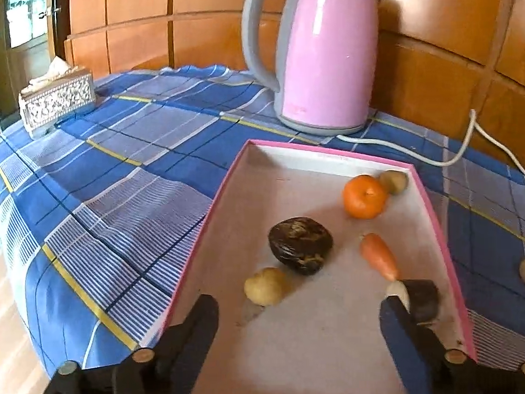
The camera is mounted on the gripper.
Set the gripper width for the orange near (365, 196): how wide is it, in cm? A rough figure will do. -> 4
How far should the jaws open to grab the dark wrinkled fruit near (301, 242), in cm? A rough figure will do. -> 5
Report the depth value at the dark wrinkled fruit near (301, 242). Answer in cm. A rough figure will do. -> 20
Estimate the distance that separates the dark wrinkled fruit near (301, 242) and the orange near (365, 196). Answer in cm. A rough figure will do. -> 8
